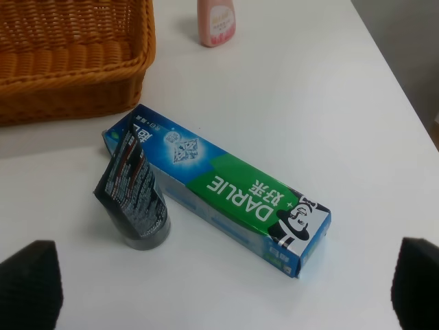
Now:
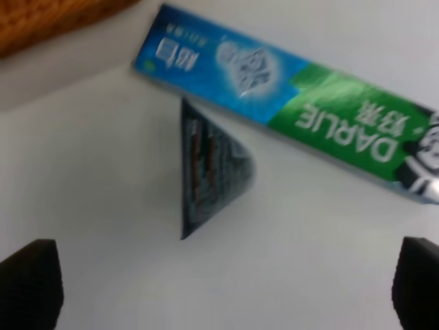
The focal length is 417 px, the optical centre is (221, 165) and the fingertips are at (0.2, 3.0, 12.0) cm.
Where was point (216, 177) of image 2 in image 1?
[136, 188]
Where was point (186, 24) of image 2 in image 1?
[149, 118]
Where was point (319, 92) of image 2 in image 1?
[227, 170]
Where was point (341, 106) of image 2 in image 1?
[240, 181]
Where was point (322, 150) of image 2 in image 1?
[221, 207]
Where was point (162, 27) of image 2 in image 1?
[133, 116]
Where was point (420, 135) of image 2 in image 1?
[290, 207]
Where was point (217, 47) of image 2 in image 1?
[167, 133]
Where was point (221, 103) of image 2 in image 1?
[158, 165]
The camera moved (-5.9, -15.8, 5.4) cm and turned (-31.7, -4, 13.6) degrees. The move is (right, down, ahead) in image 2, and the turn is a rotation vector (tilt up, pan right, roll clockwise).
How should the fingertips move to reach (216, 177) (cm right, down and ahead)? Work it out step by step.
Same point in image 1: (136, 188)
Lens distortion: small
With the camera's turn undone = (136, 188) rotated by (31.7, 4, -13.6) degrees = (137, -38)
Shift in y = -38 − 177 = -215 px
Pixels from centre = -38 − 165 = -203 px
Depth = (focal length × move down − pixels from centre × move ahead) / shift = (417 × (-15.8) − (-203) × 5.4) / (-215) = (-6588.6 − (-1096.2)) / (-215) = -5492.4 / (-215) = 25.5 cm
Right of the camera = (x − centre x) × depth / focal length = (216 − 221) × 25.5 / 417 = -0.3 cm
Down from the camera = (y − centre y) × depth / focal length = (177 − 165) × 25.5 / 417 = 0.7 cm
Offset = (right, down, depth) − fingertips = (-0.3, 0.7, 25.5) − (0.2, 3.0, 12.0) = (-0.5, -2.3, 13.5) cm
Would the fingertips close on that exact spot? no
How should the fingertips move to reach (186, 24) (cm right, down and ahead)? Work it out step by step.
Same point in image 1: (149, 118)
Lens distortion: small
With the camera's turn undone = (149, 118) rotated by (31.7, 4, -13.6) degrees = (122, -135)
Shift in y = -135 − 24 = -159 px
Pixels from centre = -135 − 165 = -300 px
Depth = (focal length × move down − pixels from centre × move ahead) / shift = (417 × (-15.8) − (-300) × 5.4) / (-159) = (-6588.6 − (-1620)) / (-159) = -4968.6 / (-159) = 31.2 cm
Right of the camera = (x − centre x) × depth / focal length = (186 − 221) × 31.2 / 417 = -2.6 cm
Down from the camera = (y − centre y) × depth / focal length = (24 − 165) × 31.2 / 417 = -10.5 cm
Offset = (right, down, depth) − fingertips = (-2.6, -10.5, 31.2) − (0.2, 3.0, 12.0) = (-2.8, -13.5, 19.2) cm
Would the fingertips close on that exact spot? no
